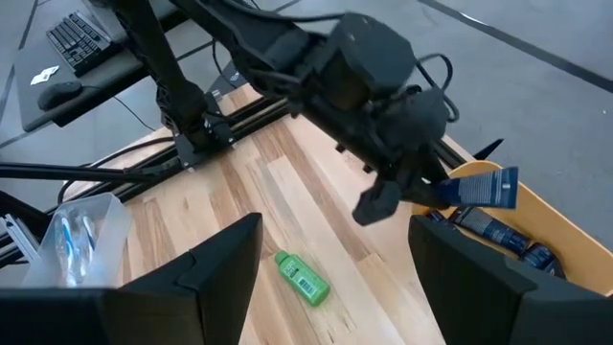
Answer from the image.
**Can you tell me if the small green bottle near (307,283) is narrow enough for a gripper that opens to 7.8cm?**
yes

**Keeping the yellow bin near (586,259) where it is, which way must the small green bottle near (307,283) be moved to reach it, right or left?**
right

